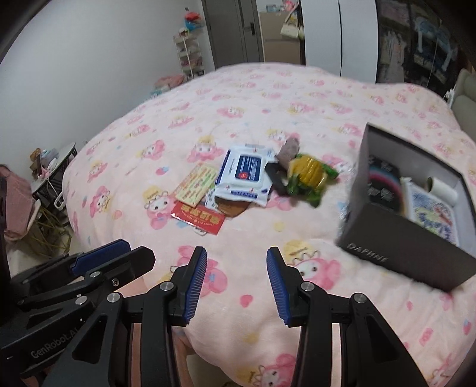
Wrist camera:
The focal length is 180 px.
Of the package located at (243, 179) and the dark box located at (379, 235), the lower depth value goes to the dark box.
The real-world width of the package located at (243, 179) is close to 9.6 centimeters.
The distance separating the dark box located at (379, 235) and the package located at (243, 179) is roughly 24.2 centimeters.
